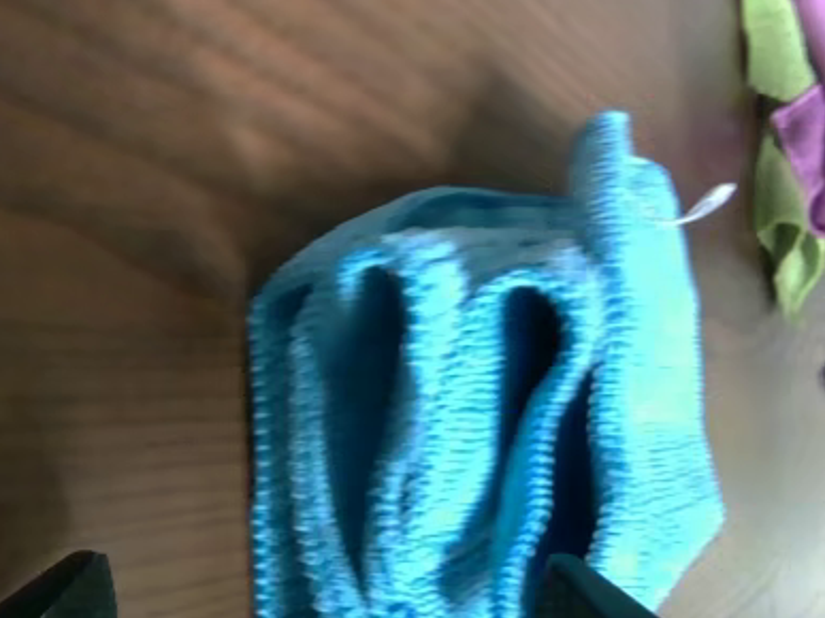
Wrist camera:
**Question:** Estimate the gripper-frame move that brings the fingertips to the blue cloth at (472, 322). In cm, please.
**Answer:** right 2.7 centimetres, up 2.3 centimetres, forward 3.6 centimetres

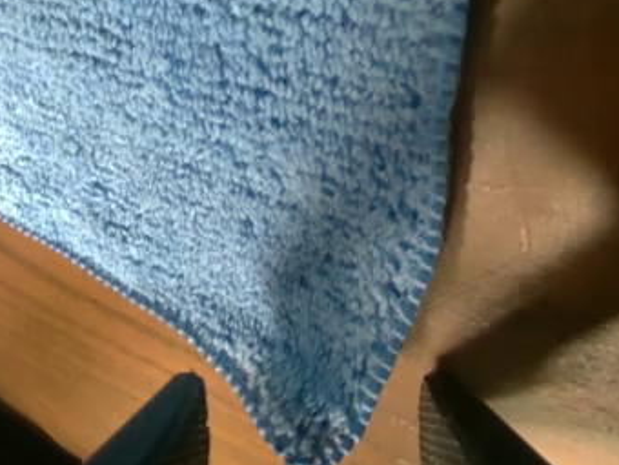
**Question:** Estimate the gripper-frame move that brings the fingertips to the blue cloth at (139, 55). In cm, please.
**Answer:** left 2.5 centimetres, up 5.4 centimetres, forward 1.5 centimetres

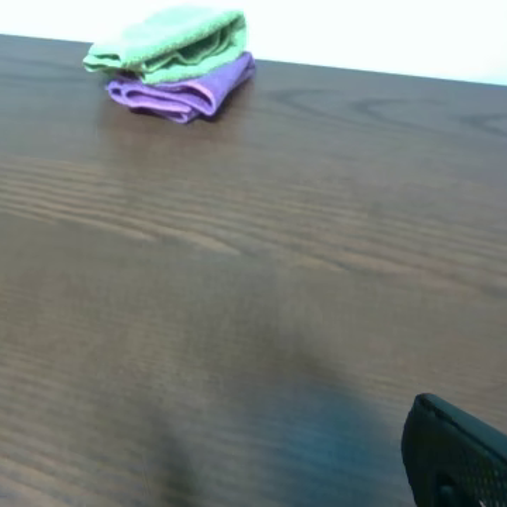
**Question:** Estimate the gripper-frame move that brings the fingertips to the purple cloth at (185, 99). In cm, please.
**Answer:** left 0.6 centimetres, up 1.3 centimetres, forward 38.8 centimetres

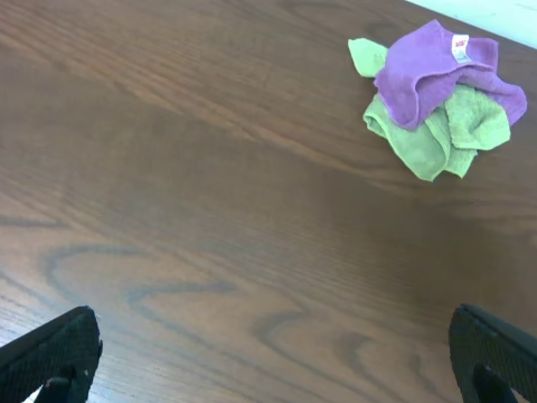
**Question:** Estimate the gripper-frame move that brings the fingertips to the purple cloth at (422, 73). In cm, please.
**Answer:** right 18.0 centimetres, up 3.0 centimetres, forward 38.2 centimetres

